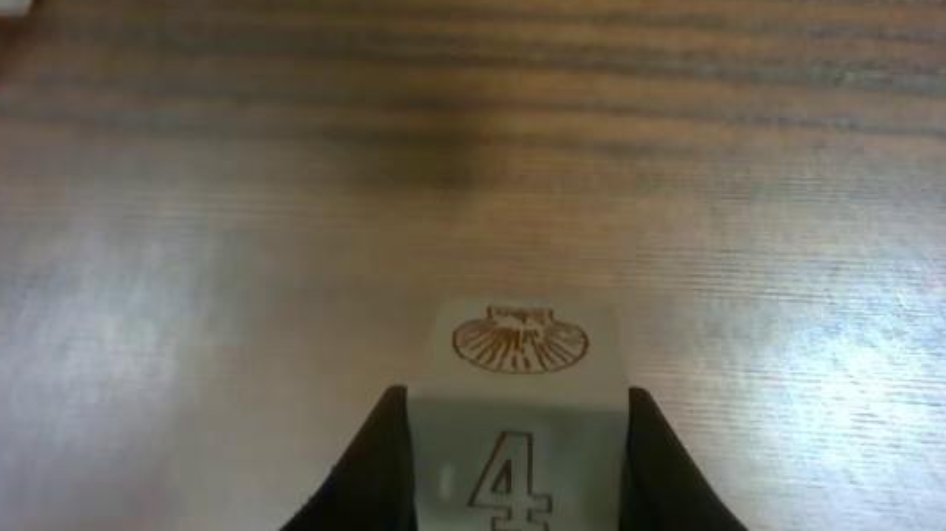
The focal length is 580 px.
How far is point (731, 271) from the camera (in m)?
0.15
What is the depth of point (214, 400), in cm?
18.2
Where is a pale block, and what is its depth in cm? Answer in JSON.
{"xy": [519, 394], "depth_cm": 7.4}
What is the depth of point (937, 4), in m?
0.13
